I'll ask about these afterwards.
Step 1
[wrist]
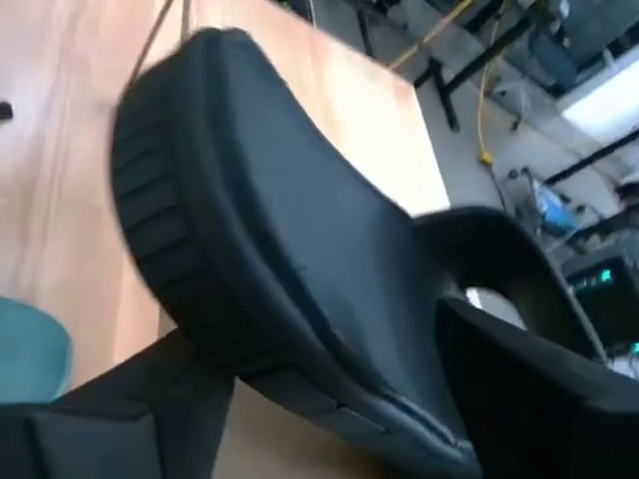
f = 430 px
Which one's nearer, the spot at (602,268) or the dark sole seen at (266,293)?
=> the dark sole seen at (266,293)
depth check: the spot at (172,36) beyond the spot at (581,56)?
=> no
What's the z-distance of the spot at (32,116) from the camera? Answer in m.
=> 0.308 m
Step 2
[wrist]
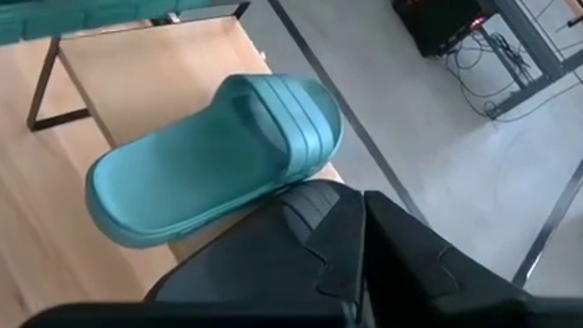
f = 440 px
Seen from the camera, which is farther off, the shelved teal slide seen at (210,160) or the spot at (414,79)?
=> the spot at (414,79)
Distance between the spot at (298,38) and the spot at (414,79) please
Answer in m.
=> 0.879 m
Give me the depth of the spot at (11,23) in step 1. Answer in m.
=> 0.334 m
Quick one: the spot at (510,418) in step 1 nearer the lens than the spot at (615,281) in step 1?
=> yes
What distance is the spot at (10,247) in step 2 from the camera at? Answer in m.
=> 0.428 m
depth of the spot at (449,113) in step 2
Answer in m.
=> 2.748 m
